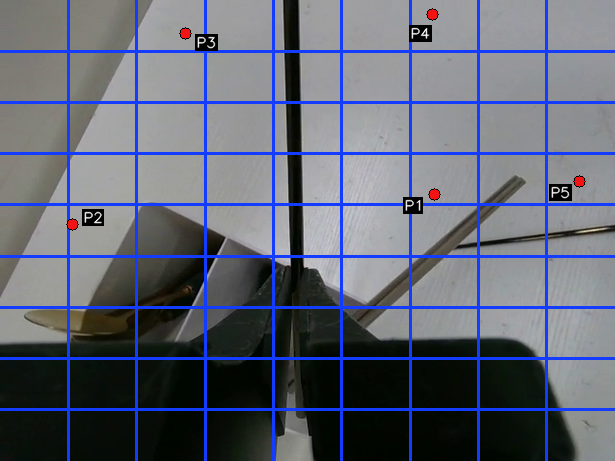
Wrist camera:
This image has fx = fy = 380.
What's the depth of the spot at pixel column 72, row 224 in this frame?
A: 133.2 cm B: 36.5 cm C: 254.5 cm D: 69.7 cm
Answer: B
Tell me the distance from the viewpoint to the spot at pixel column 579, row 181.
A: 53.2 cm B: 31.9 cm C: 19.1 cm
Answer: B
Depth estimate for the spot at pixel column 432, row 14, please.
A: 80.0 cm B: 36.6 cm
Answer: B
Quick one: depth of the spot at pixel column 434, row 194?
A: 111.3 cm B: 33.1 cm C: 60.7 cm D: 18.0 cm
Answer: B
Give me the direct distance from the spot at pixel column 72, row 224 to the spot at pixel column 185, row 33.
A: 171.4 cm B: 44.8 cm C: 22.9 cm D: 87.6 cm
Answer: C
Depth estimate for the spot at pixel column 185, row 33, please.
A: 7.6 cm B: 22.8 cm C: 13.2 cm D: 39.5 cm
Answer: D
